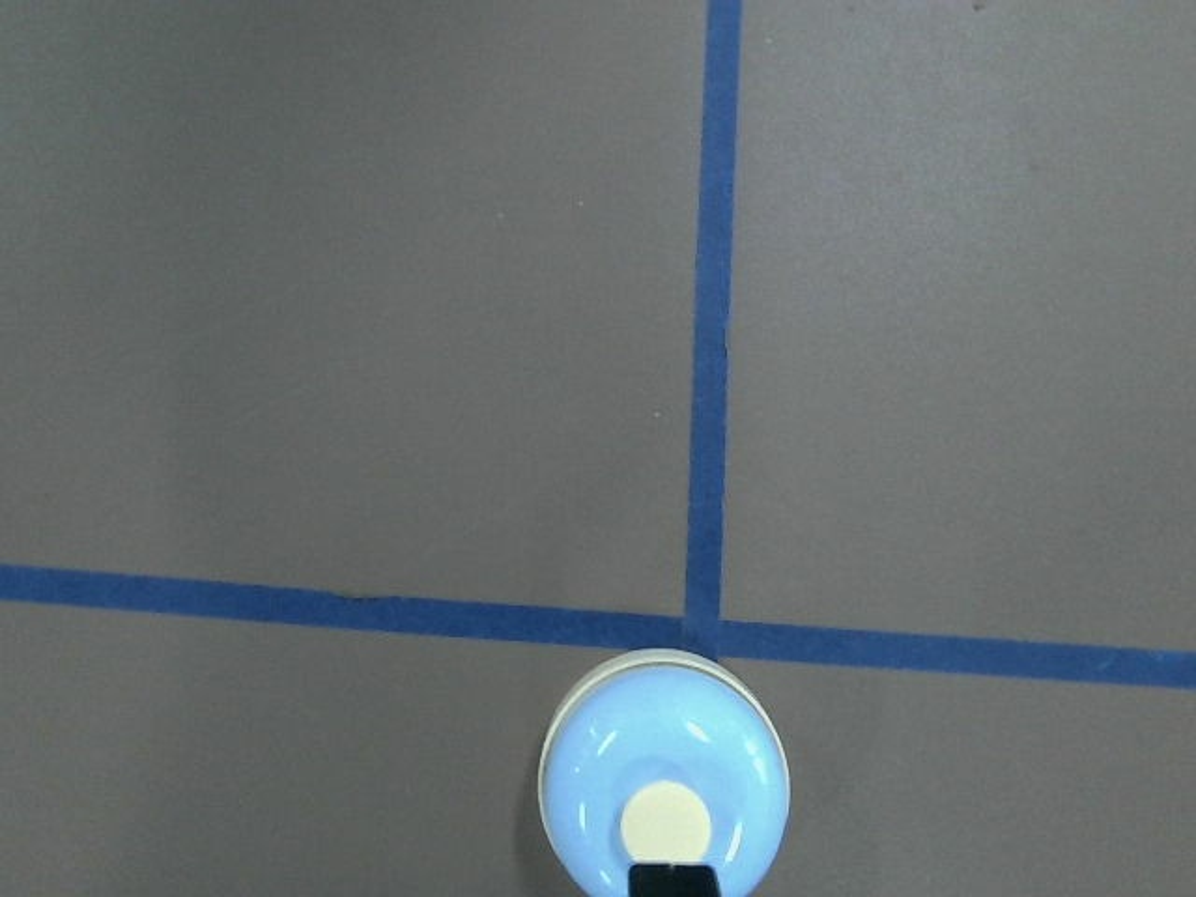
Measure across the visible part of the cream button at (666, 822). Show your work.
Actual size ≈ 1.9 cm
Edge pixels: (621, 822), (711, 822)
Apparent size = 711 − 621 = 90 px
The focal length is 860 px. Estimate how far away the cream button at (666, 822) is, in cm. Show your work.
Depth = focal length × actual size ÷ apparent size = 860 × 1.9 ÷ 90 = 18.2 cm
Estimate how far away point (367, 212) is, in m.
0.246
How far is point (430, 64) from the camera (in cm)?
25.0
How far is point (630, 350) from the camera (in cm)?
24.1
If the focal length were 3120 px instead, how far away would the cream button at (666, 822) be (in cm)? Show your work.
Depth = focal length × actual size ÷ apparent size = 3120 × 1.9 ÷ 90 = 65.9 cm
